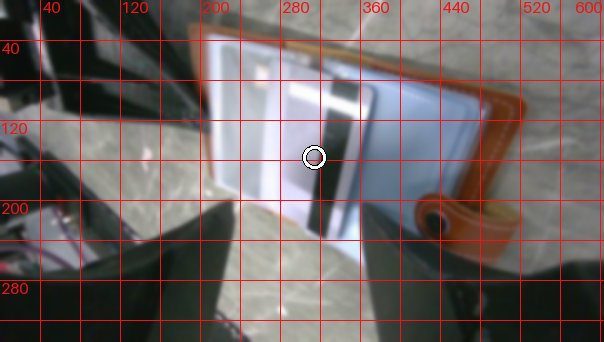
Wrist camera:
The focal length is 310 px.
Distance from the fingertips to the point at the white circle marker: 26 mm.
